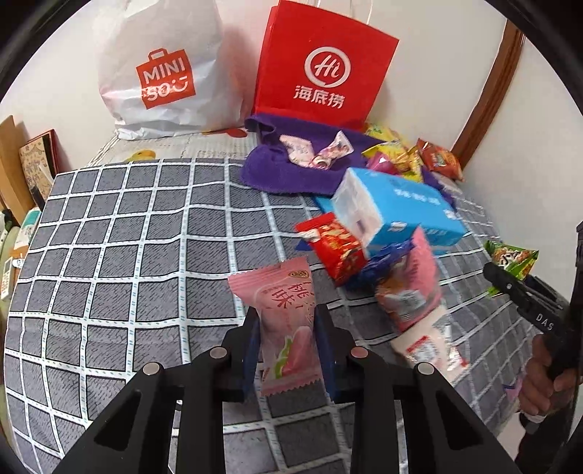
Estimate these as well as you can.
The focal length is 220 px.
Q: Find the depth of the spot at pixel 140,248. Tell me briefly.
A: From where the picture was taken, the spot at pixel 140,248 is about 6.5 inches away.
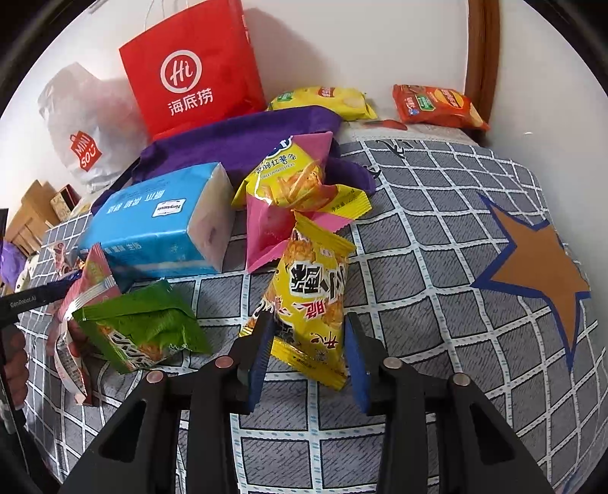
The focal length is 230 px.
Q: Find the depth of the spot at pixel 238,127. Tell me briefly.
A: From where the picture was taken, the spot at pixel 238,127 is about 13.1 inches away.
